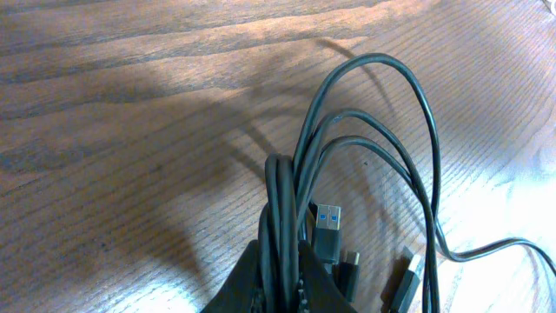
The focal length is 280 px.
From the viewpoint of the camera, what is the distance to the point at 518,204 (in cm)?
27.9

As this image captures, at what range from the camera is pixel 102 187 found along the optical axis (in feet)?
0.384

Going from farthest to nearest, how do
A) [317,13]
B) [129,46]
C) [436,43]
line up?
[436,43]
[317,13]
[129,46]

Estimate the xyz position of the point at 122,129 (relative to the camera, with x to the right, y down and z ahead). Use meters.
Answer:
(-0.069, -0.012, 0.123)

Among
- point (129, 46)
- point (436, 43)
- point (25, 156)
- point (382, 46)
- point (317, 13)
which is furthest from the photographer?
point (436, 43)

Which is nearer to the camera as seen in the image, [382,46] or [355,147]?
[355,147]

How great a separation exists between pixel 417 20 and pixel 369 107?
10.2cm

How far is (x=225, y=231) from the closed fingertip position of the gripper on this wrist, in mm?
51

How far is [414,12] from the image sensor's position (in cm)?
23.2

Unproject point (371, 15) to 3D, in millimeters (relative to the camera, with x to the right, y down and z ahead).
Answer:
(67, -105, 207)

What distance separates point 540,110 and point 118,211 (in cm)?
43.7

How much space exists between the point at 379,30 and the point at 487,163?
0.165 meters

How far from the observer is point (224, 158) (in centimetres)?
14.3

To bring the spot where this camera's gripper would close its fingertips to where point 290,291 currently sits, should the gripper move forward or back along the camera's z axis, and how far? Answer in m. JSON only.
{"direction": "back", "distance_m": 0.018}

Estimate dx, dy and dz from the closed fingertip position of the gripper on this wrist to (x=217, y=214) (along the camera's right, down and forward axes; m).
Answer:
(-0.030, -0.005, 0.043)

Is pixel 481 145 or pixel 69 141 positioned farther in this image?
pixel 481 145

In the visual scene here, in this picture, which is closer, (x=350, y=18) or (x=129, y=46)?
(x=129, y=46)

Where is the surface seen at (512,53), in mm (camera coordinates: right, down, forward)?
(259, -115, 311)

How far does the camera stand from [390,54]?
213 millimetres

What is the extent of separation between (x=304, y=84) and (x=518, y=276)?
0.277 metres

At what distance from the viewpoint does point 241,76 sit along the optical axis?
0.501 ft

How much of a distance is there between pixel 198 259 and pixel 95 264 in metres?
0.041

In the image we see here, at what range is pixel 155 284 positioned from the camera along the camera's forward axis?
0.122m

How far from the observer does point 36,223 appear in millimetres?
106

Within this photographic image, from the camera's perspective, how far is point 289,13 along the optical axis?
0.172m

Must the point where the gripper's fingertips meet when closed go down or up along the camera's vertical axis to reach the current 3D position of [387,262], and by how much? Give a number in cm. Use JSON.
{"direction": "down", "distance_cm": 3.7}

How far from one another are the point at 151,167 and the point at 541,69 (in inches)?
17.75
